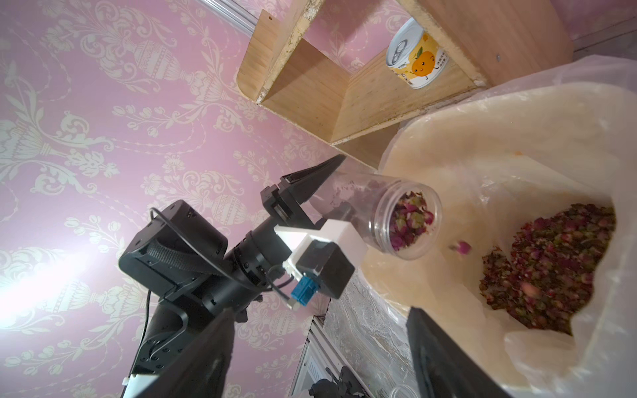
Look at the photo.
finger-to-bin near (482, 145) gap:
286 millimeters
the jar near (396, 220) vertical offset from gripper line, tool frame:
4 millimeters up
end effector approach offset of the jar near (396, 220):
69 millimeters
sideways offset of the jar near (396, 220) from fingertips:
52 millimeters to the right
